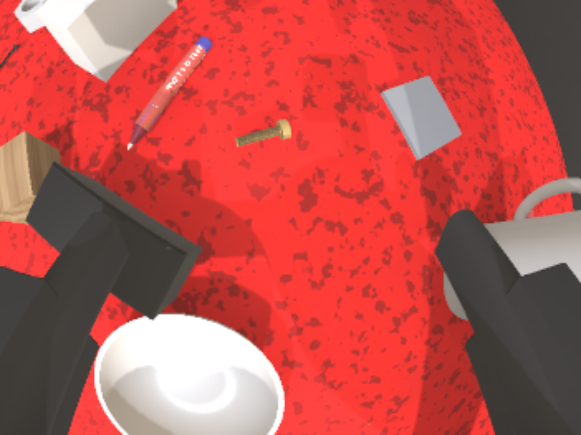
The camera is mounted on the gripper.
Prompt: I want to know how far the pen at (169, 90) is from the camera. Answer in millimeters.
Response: 139

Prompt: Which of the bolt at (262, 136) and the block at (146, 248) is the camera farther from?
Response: bolt

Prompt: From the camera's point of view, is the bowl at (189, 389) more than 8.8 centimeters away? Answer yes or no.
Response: Yes

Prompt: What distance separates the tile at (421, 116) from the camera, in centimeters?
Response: 17.4

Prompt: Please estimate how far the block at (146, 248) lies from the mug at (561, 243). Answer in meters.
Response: 0.184

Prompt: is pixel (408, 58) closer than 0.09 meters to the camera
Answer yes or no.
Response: No

